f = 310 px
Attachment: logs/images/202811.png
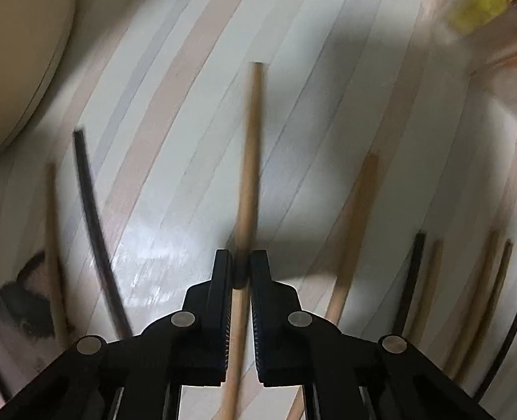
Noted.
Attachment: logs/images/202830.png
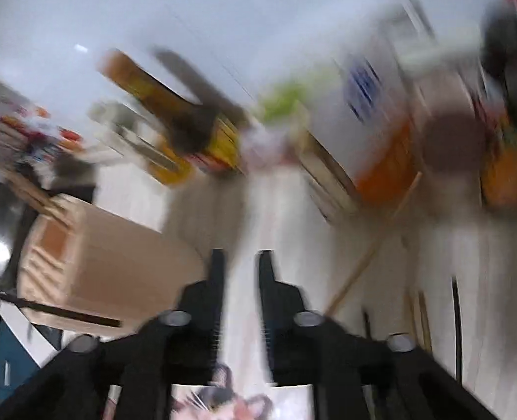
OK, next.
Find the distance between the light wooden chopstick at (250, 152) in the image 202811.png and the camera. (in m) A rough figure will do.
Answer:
0.11 m
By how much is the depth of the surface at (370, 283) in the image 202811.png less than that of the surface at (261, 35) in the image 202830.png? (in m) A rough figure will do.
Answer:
0.16 m
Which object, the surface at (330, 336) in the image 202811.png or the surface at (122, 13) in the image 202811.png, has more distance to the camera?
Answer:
The surface at (122, 13) in the image 202811.png
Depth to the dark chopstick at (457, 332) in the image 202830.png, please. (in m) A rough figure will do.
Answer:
0.25 m
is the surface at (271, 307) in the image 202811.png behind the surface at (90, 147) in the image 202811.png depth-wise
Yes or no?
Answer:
No
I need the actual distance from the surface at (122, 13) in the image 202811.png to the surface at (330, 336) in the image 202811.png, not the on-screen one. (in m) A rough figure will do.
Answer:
0.14 m
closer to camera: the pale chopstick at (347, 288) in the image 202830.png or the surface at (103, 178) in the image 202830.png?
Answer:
The pale chopstick at (347, 288) in the image 202830.png
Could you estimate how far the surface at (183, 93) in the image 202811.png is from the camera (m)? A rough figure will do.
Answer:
0.11 m
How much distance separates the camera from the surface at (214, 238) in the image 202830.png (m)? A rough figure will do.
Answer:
0.43 m
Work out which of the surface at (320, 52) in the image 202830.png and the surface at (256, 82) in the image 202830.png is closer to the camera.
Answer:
The surface at (320, 52) in the image 202830.png
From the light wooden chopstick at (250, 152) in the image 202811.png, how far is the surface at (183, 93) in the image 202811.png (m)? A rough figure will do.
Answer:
0.03 m
